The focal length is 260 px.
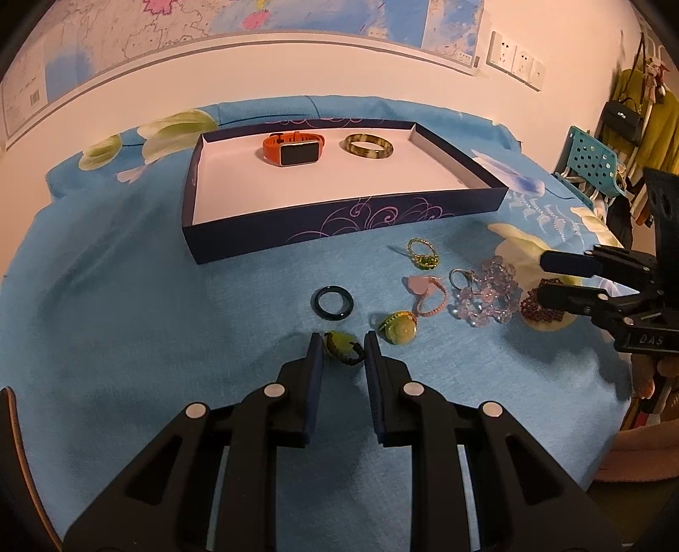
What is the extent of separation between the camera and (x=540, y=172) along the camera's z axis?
1.306ft

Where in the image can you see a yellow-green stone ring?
(399,329)

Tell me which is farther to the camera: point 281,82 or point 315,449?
point 281,82

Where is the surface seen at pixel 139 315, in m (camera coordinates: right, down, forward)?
(-0.124, 0.026, 0.123)

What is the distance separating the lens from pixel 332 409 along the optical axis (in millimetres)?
110

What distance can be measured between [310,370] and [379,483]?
64 mm

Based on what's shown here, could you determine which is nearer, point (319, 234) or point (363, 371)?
point (363, 371)

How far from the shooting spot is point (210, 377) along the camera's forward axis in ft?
0.362

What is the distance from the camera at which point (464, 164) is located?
27.5 centimetres

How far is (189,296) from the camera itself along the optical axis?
139mm

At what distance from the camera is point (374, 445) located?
0.100 metres

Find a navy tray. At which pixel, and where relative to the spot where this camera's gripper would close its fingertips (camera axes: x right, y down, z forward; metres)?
(340,229), offset (-0.001, -0.066, 0.054)

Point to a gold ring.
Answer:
[422,254]

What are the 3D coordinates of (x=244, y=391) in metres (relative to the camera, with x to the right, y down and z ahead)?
(-0.046, 0.056, 0.109)

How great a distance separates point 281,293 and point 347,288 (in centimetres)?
3.9

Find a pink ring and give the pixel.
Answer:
[423,297]

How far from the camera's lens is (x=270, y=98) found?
31.4cm

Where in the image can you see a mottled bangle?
[368,147]

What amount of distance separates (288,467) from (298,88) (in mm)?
434

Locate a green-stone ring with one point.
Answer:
[342,345]

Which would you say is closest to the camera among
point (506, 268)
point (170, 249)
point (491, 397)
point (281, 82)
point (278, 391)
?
point (278, 391)

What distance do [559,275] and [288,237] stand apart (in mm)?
227

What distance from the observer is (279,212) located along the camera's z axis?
15.3 cm
